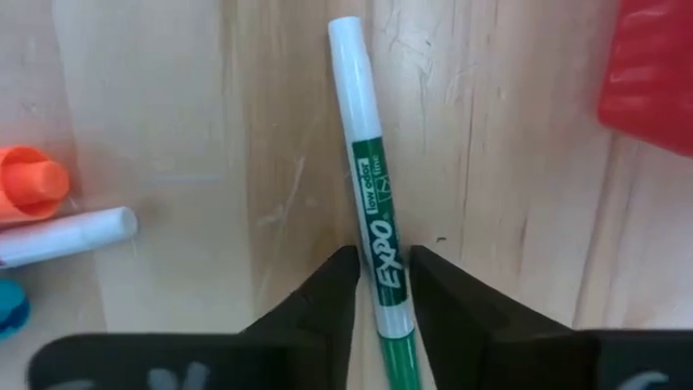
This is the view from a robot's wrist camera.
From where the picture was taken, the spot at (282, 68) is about 0.092m away.
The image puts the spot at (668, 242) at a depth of 0.119m.
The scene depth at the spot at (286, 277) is 0.106m.
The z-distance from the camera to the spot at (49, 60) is 0.085m.
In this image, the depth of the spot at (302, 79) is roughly 0.093m.
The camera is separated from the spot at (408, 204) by 0.105m.
